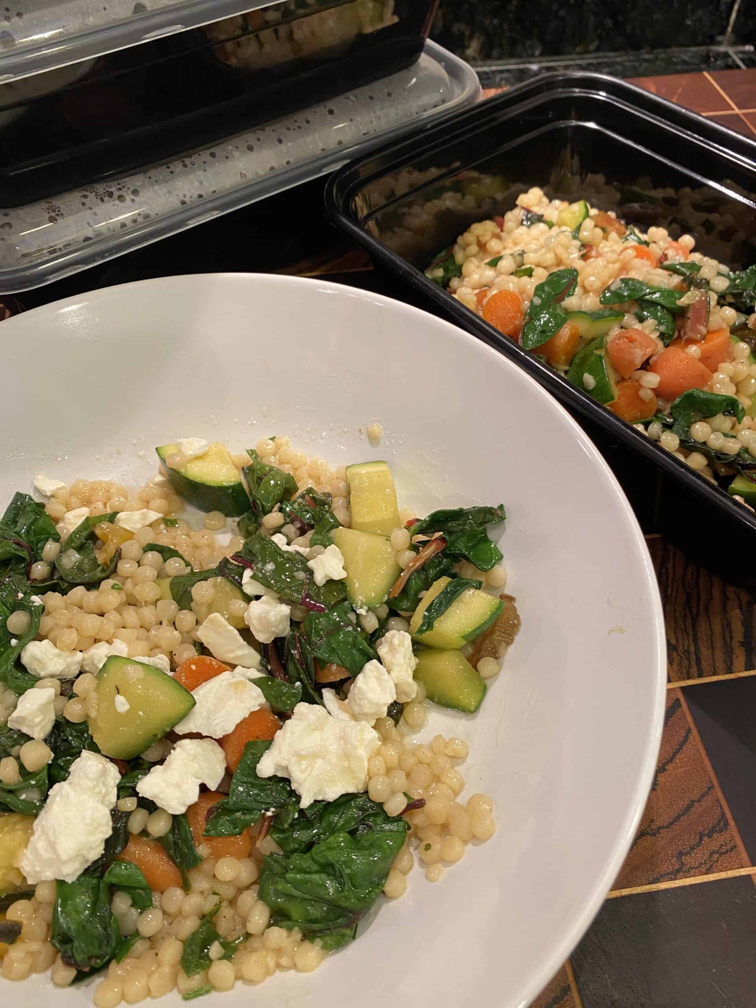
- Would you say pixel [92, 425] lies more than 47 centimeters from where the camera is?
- No
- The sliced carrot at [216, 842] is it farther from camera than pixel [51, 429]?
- No
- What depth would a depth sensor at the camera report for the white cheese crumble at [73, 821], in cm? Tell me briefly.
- The z-distance from the camera to the white cheese crumble at [73, 821] is 23.8 centimeters.
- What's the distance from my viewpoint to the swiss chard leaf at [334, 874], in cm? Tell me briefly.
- Along the camera's viewing axis, the swiss chard leaf at [334, 874] is 24.4 centimeters out.
